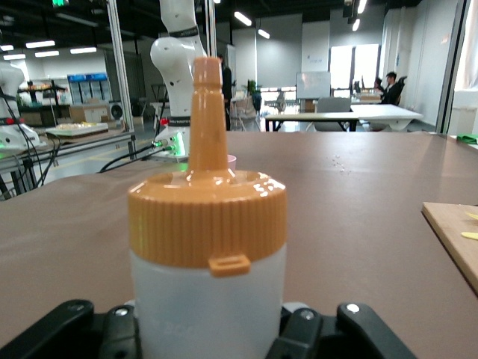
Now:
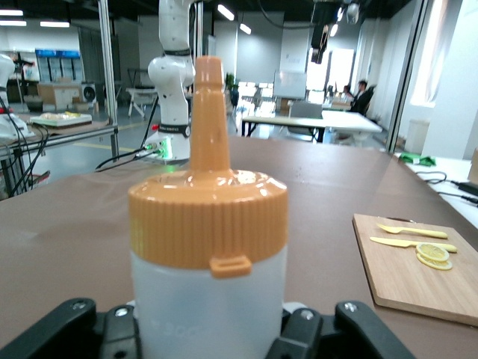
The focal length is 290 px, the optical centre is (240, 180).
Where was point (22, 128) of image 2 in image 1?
[33, 138]
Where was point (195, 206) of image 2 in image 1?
moved
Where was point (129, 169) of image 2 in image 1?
[136, 169]
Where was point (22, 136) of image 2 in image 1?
[31, 146]
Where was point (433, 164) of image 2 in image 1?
out of view
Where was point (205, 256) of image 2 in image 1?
moved
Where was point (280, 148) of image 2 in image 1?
[310, 139]
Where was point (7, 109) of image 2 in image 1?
[17, 119]
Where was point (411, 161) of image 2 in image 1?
[474, 142]
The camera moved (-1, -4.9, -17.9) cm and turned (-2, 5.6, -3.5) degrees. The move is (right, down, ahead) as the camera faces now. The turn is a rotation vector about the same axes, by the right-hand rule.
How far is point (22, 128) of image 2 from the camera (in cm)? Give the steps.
In image 1: (33, 138)
Lens distortion: small
With the camera's turn undone = (33, 138) rotated by (2, -5.6, 3.5) degrees = (-11, 109)
Parallax in x = -11 - 22 = -33 px
Pixels from centre = -11 - 240 = -251 px
Depth = (focal length · move right - pixels from centre · move ahead) / parallax = (290 · (-1) - (-251) · (-17.9)) / (-33) = (-290 - 4492.9) / (-33) = -4782.9 / (-33) = 144.9 cm
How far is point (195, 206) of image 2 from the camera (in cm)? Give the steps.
In image 1: it moved, so can't triangulate
Estimated depth ≈ 6.7 cm
